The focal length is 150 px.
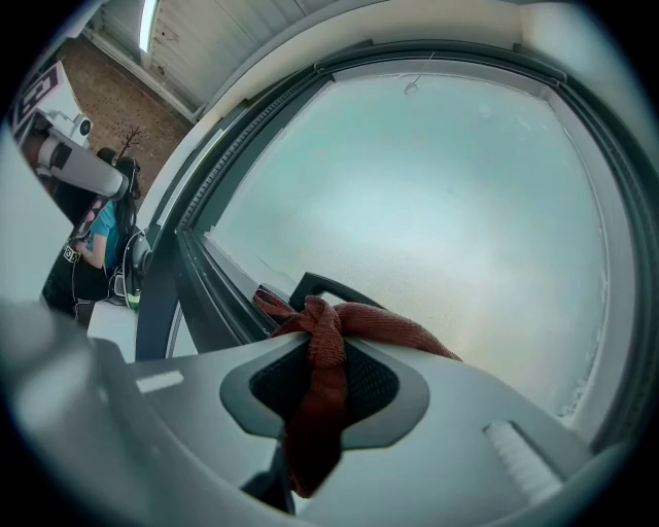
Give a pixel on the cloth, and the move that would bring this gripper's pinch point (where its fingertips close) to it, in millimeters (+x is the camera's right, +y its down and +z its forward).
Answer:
(326,355), offset (6, 5, -23)

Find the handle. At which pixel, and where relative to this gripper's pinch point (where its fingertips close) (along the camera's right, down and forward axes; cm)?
(326, 287), offset (0.5, -2.6, 3.3)

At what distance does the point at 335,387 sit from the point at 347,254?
13.3 cm

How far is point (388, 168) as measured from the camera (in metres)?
0.20

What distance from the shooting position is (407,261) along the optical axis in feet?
0.49

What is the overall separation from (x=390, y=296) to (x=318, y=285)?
7.2cm

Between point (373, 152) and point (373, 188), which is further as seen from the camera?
point (373, 152)

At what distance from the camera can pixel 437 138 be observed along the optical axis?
6.98 inches

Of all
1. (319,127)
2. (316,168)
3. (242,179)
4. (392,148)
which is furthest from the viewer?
(242,179)

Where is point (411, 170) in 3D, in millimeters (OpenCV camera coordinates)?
(112, -119, 180)

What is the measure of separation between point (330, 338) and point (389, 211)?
0.15 m

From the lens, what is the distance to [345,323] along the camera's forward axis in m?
0.10

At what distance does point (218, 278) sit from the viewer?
0.17 m

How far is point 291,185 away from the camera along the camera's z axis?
0.893 feet

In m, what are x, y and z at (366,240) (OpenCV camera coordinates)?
(0.043, -0.021, 0.176)

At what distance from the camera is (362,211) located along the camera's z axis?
191 millimetres

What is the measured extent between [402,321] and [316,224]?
0.17 meters

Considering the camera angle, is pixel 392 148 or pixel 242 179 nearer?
pixel 392 148

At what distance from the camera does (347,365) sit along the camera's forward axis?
0.08m
